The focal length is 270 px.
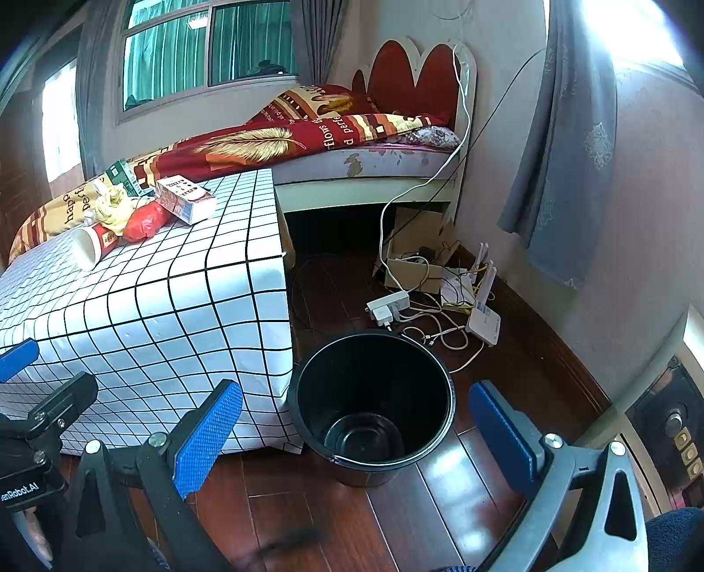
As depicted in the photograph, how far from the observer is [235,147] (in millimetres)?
628

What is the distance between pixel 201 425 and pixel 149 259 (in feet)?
0.99

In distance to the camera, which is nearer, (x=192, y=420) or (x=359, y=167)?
(x=192, y=420)

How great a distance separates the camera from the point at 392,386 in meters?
0.52

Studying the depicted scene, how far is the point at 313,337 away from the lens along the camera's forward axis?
0.78 m

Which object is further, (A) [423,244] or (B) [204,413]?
(A) [423,244]

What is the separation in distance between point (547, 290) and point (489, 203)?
38.6cm

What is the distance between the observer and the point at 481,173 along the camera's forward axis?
857 millimetres

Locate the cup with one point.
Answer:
(90,249)

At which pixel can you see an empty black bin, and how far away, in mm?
(374, 405), 554 mm

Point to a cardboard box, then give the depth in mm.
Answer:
(418, 247), 1076 mm

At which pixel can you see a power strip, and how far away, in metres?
(390,306), 0.810 metres

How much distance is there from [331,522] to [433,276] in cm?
78.5

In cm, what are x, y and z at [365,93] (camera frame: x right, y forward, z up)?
(6.9, 144.1, 143.7)

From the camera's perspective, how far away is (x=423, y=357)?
0.43m

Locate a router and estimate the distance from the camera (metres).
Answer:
[484,317], 0.787 metres

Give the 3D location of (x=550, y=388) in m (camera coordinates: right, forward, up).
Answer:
(0.582, 0.620, -0.253)

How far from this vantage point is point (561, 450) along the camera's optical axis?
0.06 m

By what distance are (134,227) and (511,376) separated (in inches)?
36.24

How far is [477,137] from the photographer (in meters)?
0.81

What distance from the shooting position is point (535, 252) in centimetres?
54.4

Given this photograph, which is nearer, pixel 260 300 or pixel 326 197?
pixel 260 300
